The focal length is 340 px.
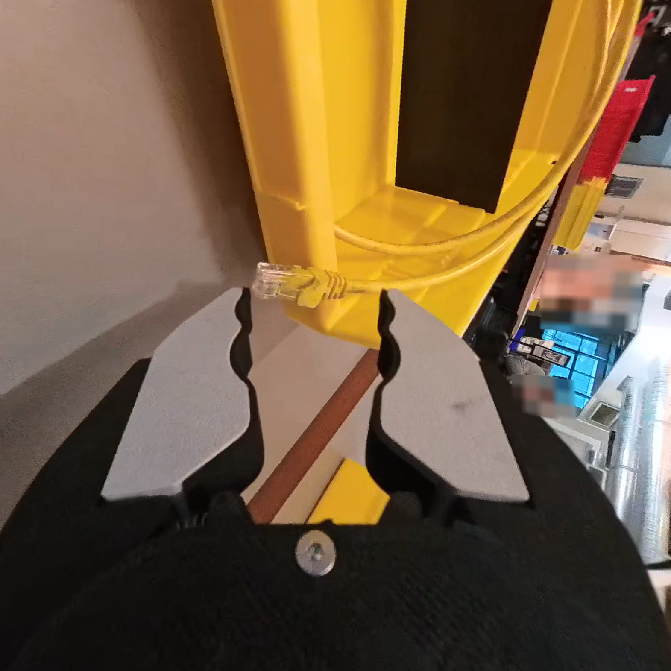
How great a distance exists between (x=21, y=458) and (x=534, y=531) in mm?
155

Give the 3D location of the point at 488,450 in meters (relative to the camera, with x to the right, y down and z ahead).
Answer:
(0.030, 0.022, 0.072)

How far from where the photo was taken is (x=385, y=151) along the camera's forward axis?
0.236 meters

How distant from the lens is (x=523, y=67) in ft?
0.575

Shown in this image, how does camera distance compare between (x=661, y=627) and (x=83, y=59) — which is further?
(x=83, y=59)

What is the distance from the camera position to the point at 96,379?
5.12 inches

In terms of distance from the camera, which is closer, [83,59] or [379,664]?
[379,664]

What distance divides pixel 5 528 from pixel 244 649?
4.5cm

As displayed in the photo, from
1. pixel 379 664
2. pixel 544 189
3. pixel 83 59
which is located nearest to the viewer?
pixel 379 664

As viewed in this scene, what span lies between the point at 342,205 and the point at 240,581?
0.210m

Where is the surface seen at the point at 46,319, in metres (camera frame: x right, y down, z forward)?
(-0.095, -0.006, 0.108)

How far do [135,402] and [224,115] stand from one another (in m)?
0.118

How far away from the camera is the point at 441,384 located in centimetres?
8.7

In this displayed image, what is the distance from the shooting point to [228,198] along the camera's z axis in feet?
0.486

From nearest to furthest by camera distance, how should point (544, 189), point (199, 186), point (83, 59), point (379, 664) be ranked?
1. point (379, 664)
2. point (83, 59)
3. point (199, 186)
4. point (544, 189)

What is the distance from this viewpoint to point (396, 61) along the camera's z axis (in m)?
0.205

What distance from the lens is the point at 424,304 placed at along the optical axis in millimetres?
179

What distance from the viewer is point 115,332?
12.9cm

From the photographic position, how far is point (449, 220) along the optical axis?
224 mm

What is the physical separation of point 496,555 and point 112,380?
5.56 inches

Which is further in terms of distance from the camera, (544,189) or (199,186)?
(544,189)

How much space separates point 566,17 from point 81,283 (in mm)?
359

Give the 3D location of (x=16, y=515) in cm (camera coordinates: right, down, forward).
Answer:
(-5.4, 3.0, 5.7)
